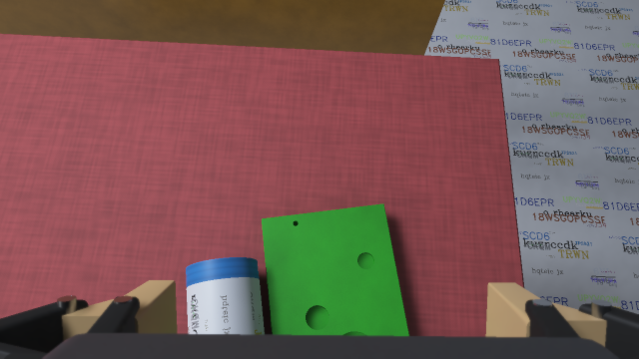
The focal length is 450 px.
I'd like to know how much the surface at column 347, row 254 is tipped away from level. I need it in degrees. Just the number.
0
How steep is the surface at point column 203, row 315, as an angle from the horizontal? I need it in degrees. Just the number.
25
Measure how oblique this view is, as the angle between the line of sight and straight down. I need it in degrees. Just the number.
21
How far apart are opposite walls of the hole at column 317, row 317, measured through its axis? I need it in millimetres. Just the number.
18
